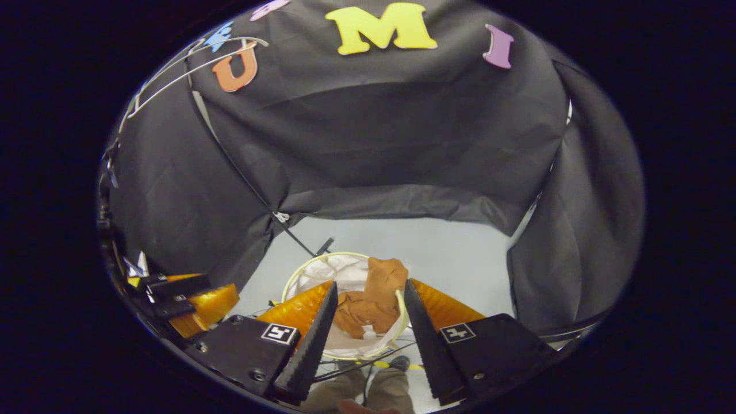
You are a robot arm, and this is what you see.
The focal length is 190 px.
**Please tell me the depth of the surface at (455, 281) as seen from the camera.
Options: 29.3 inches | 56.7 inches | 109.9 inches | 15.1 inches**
29.3 inches

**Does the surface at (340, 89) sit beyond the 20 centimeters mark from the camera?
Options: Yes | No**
Yes

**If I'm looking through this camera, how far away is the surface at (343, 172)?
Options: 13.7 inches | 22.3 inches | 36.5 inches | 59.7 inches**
36.5 inches

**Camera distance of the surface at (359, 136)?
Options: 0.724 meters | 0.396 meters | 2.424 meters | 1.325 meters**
0.724 meters

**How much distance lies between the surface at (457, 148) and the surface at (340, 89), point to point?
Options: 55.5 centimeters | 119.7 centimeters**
55.5 centimeters

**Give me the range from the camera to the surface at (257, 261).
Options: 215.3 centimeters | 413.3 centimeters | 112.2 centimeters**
112.2 centimeters

